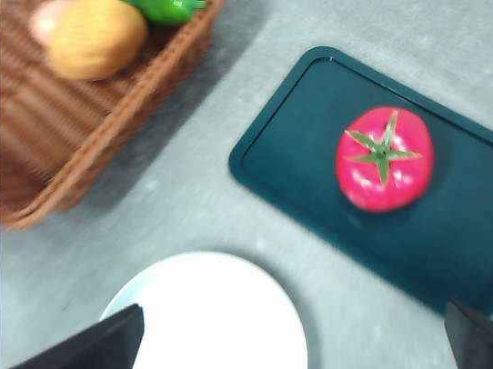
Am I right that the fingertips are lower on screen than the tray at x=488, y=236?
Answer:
Yes.
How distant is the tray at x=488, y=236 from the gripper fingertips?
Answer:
About 270 mm.
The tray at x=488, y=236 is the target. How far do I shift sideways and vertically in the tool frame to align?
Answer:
Right 160 mm, then down 66 mm.
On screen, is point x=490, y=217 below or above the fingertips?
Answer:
Above.
